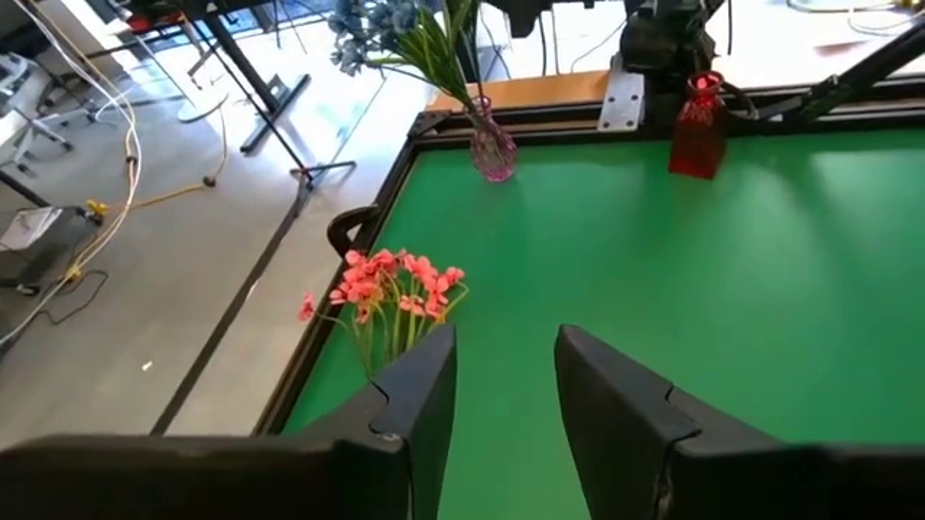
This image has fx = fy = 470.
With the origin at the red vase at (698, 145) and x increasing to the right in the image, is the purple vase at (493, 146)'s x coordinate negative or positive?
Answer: negative
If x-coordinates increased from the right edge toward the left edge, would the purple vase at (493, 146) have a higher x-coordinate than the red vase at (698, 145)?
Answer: yes
